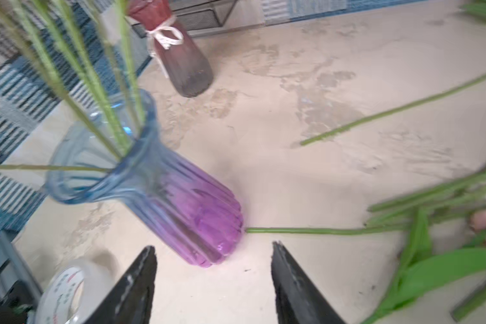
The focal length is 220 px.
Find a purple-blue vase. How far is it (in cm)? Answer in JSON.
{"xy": [186, 206], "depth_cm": 21.3}
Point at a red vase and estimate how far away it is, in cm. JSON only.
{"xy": [184, 63], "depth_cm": 47.4}
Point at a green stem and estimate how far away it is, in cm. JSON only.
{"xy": [379, 115], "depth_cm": 31.2}
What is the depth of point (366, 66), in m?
0.371
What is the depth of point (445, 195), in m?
0.232
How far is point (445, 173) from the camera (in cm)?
24.5
